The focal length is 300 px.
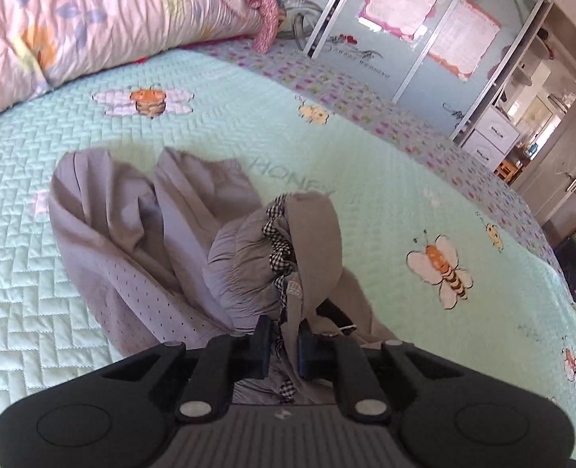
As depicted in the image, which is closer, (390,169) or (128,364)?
(128,364)

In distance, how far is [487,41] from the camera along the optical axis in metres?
1.494

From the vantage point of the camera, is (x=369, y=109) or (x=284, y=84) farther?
(x=369, y=109)

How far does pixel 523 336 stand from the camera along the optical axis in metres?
0.446

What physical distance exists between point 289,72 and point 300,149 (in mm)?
536

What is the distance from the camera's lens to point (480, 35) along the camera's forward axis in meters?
1.484

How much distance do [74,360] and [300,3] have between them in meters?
2.371

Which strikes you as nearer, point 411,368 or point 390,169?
point 411,368

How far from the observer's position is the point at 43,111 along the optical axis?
0.325 m

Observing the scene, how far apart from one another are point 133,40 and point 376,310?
26.10 inches

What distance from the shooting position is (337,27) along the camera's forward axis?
1.770m

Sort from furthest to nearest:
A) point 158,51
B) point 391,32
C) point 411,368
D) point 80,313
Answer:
point 391,32, point 158,51, point 80,313, point 411,368

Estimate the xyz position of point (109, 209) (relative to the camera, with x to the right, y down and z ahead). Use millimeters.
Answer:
(-162, -25, 236)

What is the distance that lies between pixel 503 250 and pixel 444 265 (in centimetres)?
39.0

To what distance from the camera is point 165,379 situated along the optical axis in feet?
0.233

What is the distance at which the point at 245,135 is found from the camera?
18.92 inches

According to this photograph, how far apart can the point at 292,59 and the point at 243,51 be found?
0.241 metres

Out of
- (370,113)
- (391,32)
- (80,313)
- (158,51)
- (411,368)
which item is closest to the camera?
(411,368)

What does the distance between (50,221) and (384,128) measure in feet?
2.963

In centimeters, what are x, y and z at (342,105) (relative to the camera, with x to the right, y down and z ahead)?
(16.7, -39.6, 85.0)

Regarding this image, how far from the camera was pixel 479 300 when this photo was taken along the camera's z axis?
45.0cm

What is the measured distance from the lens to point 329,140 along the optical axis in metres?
0.604

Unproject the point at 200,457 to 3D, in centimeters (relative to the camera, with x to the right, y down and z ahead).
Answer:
(-1.7, 4.2, 4.3)
